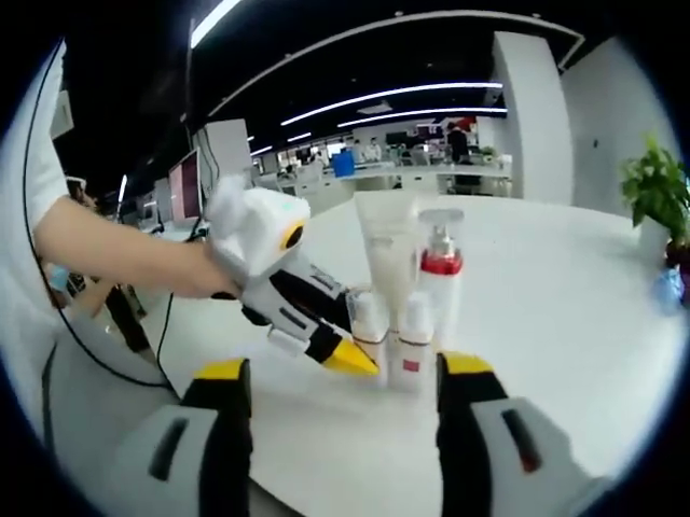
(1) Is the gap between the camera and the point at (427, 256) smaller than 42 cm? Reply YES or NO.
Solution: YES.
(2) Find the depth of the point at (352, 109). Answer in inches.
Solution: Approximately 179.4 in.
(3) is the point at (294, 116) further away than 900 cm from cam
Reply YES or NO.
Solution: NO.
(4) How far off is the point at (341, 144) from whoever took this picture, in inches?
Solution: It's 196.7 in away.
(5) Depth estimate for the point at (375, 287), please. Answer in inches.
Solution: Approximately 9.2 in.
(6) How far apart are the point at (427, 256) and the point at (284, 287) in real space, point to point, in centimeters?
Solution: About 13.6 cm apart.
